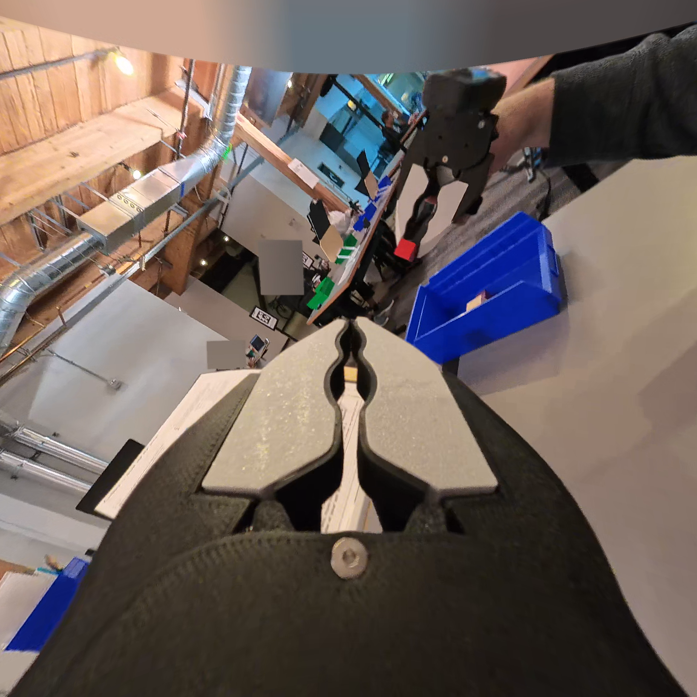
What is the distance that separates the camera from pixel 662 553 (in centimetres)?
26.6

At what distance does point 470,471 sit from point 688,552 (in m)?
0.352

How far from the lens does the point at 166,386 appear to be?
414.7cm

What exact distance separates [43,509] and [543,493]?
403.4cm

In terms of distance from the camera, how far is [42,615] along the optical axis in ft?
3.368

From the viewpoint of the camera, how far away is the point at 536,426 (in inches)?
16.79

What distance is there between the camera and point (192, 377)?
4.364m

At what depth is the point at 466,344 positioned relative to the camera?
62.0cm

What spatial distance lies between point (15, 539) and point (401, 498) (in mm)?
4119

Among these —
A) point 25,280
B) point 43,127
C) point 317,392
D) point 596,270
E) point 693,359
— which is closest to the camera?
point 317,392

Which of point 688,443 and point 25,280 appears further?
point 25,280

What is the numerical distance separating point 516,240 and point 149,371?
4.662 meters

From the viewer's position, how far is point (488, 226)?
2508 mm

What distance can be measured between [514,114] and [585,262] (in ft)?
1.057

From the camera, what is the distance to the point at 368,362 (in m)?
0.099

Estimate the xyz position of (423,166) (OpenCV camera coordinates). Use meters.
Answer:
(0.083, -0.203, 0.336)

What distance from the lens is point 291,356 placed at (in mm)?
102

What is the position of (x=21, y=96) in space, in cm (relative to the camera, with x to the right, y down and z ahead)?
(-252.2, -194.2, 236.5)

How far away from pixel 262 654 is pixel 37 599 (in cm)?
166.7

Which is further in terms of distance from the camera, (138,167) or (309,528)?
(138,167)

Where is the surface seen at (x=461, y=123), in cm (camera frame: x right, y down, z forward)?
(11.5, -22.8, 30.5)

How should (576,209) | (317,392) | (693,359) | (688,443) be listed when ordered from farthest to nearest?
(576,209)
(693,359)
(688,443)
(317,392)

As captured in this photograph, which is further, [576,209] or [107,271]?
[107,271]
